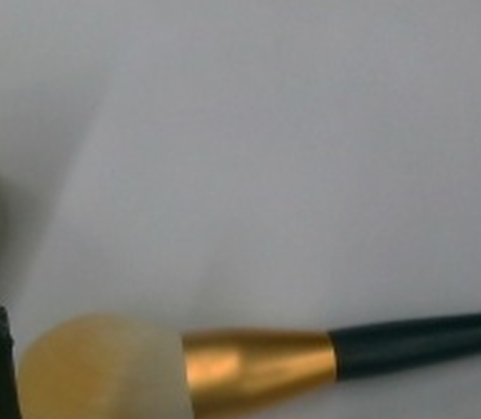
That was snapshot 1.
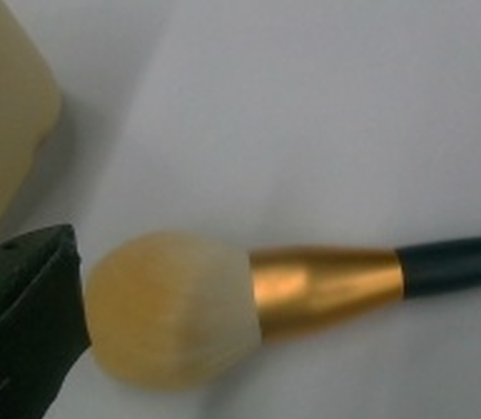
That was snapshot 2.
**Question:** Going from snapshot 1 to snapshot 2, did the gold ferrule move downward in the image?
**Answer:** No

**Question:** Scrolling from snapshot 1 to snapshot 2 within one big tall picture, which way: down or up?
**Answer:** Down

